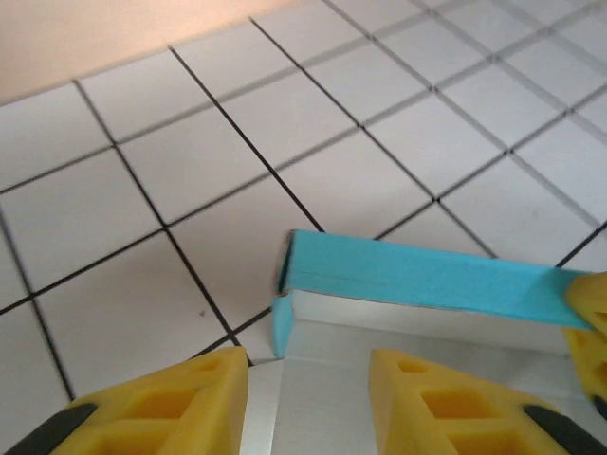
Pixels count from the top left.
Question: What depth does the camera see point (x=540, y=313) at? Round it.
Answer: About 13 cm

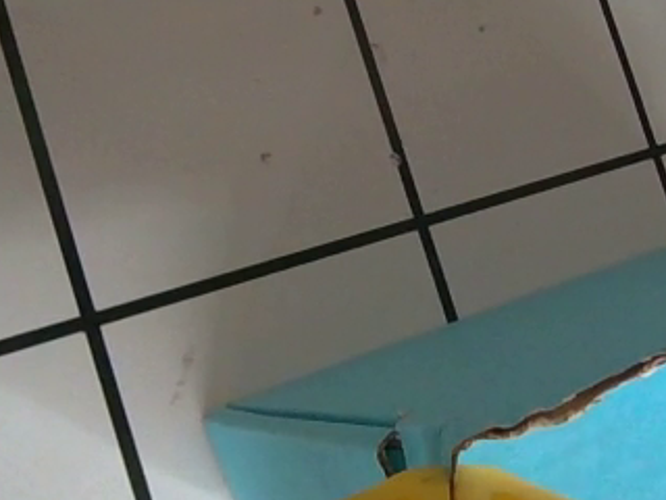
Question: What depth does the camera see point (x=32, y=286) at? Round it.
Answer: About 22 cm

